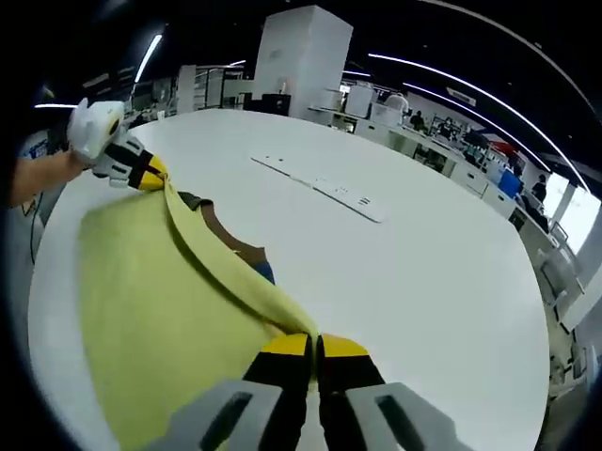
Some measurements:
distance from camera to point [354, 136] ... 77 centimeters
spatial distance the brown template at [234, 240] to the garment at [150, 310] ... 11 centimeters
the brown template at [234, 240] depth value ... 20 centimeters
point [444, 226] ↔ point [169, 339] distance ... 42 centimeters
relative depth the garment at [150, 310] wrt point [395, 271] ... -9 centimeters
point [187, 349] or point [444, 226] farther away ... point [444, 226]
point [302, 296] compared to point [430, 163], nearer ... point [302, 296]
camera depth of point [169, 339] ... 11 centimeters
